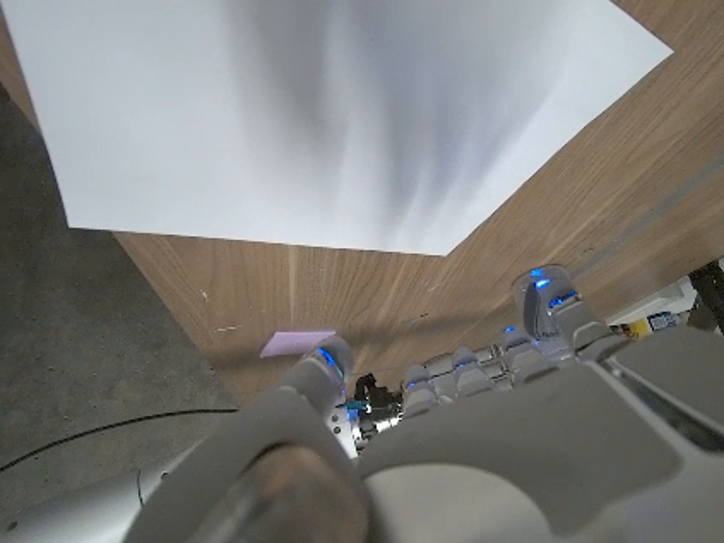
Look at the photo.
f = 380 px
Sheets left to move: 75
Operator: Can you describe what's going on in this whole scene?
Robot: A grey robotic hand with small blue lights reaches over a wood-grain table. A large white sheet and a small pink piece lie on the table. A grey floor with a dark cable is visible to the left.
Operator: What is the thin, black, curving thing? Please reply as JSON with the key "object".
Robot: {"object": "cable"}
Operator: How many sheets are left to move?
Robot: 75 sheets
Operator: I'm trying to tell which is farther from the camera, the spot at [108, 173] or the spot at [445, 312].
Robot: spot at [445, 312]
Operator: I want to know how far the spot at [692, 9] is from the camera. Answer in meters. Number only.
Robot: 0.177
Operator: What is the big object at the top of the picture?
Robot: A white sheet of paper
